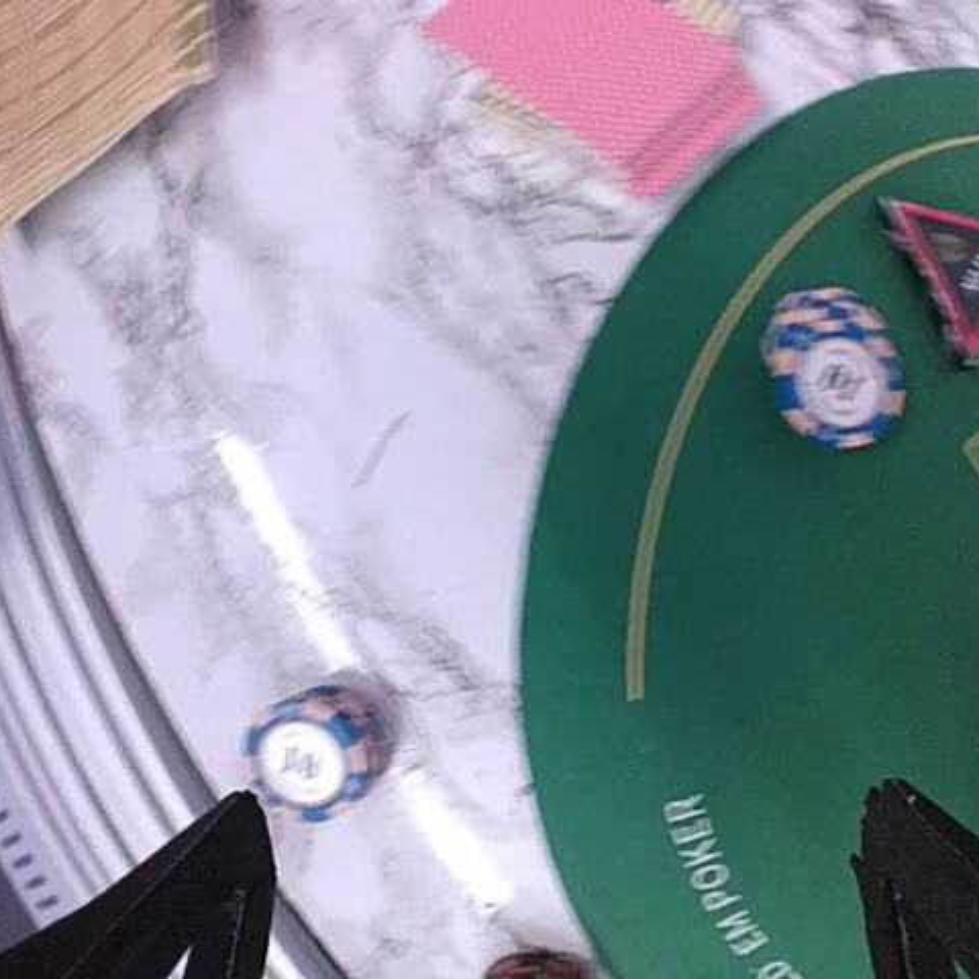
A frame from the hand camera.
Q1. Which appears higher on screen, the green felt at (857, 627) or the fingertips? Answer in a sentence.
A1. In the camera image, the green felt at (857, 627) appears higher than the fingertips.

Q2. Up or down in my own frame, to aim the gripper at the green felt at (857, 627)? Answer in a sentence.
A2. To aim directly at the green felt at (857, 627), the end effector must shift, in its own frame, down.

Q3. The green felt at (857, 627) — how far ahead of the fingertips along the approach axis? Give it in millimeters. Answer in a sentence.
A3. The forward distance from the fingertips along the tool axis to the green felt at (857, 627) is 112 millimeters.

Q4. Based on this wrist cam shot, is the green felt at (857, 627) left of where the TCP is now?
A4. no

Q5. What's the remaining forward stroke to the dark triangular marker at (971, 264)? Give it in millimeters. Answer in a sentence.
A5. Depth-wise, along the approach, the dark triangular marker at (971, 264) lies in front of the fingers by 165 millimeters.

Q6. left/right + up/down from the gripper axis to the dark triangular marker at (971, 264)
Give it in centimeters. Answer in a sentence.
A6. The alignment correction needed for the dark triangular marker at (971, 264) in the tool frame is 14.6 centimeters to the right and 6.4 centimeters up.

